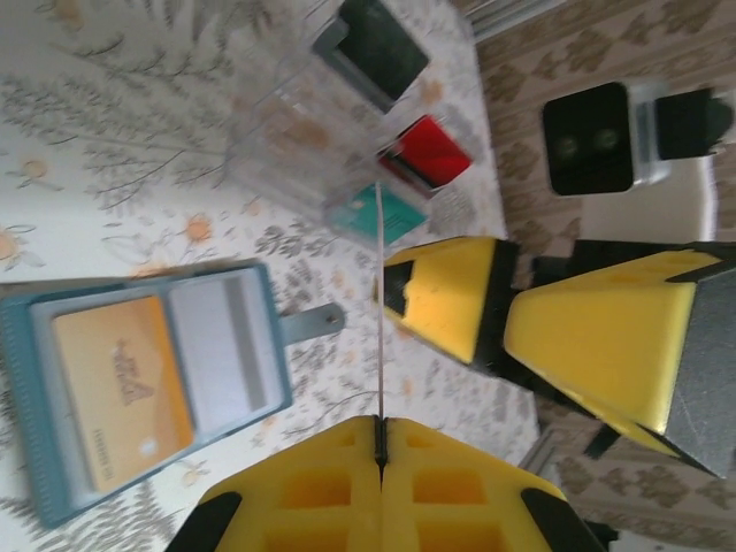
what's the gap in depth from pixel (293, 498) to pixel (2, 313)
Just about 12.1 centimeters.
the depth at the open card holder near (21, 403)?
The depth is 19.2 centimeters.
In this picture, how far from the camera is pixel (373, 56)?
31.3 centimeters or so.
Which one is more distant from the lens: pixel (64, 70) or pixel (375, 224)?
Probably pixel (375, 224).
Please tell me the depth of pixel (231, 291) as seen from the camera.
I'd estimate 28.5 centimeters.
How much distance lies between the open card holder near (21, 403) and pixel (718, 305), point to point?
That's roughly 25.4 centimeters.
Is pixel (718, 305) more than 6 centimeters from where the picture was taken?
yes
